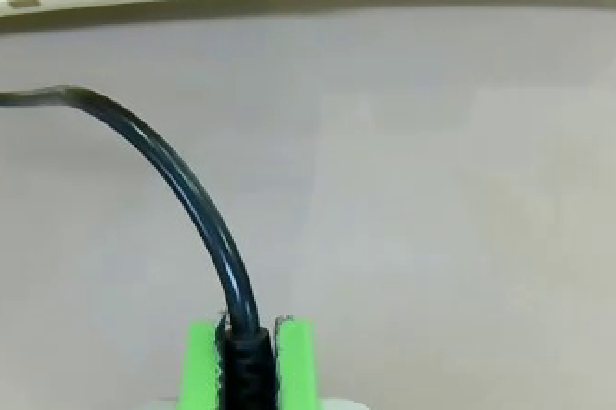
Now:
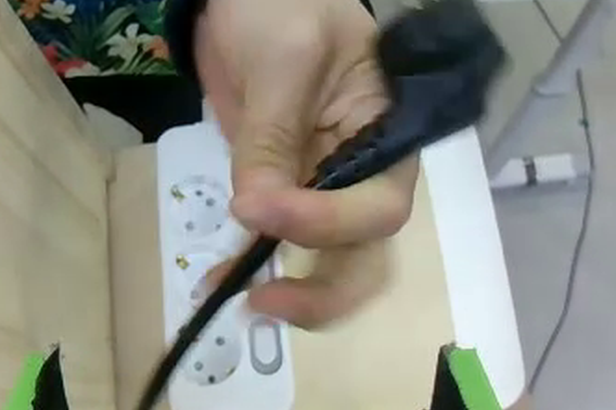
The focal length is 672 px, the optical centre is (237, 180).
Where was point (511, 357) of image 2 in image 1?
out of view
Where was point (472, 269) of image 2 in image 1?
out of view
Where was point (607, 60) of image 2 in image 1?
out of view
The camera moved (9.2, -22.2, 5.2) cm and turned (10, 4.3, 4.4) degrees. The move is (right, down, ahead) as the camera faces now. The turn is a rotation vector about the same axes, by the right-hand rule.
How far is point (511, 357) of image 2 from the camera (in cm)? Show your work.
In image 1: out of view, so can't triangulate
Depth by eye ≈ 37.9 cm
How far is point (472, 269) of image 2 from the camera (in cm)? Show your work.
In image 1: out of view, so can't triangulate
Depth by eye ≈ 40.1 cm
